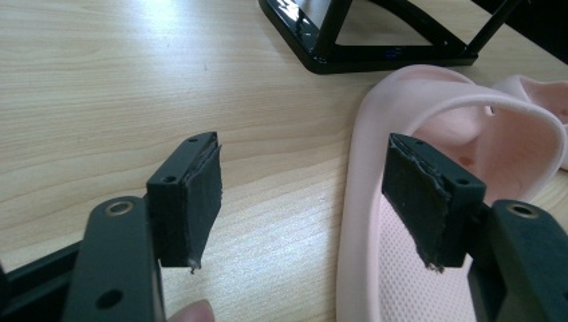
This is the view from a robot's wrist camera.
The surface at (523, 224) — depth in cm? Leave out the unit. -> 6.3
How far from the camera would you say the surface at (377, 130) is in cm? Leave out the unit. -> 19.1
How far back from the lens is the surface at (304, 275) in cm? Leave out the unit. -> 14.8
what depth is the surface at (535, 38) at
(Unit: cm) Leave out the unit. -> 62.2
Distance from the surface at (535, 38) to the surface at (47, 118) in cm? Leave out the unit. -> 85.0
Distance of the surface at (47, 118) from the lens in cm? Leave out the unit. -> 16.5
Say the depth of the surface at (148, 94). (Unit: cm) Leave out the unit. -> 19.7
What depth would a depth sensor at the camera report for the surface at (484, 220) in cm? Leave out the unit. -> 7.3
